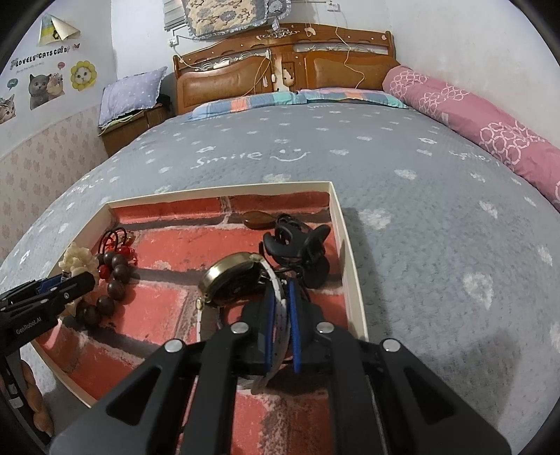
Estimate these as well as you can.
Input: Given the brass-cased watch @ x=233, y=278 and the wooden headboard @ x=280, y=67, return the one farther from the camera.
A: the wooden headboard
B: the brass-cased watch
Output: A
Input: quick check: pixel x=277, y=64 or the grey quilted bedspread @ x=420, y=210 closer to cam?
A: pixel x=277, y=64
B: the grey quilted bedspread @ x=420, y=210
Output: B
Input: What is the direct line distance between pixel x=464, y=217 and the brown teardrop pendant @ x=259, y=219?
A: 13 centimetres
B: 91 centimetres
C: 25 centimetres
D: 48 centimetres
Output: C
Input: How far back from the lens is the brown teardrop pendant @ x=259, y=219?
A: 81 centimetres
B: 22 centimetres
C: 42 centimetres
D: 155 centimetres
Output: B
